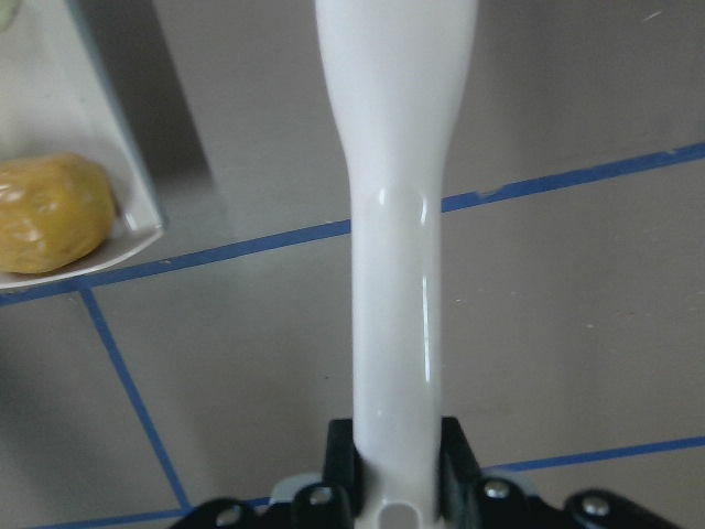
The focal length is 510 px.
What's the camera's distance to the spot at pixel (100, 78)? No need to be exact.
12 in
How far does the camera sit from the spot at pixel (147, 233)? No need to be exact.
14 in
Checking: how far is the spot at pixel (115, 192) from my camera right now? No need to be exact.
14 in
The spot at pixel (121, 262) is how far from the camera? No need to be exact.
15 in
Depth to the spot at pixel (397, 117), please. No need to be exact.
5 in
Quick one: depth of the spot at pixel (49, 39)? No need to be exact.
12 in
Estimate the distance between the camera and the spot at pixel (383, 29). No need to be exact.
5 in
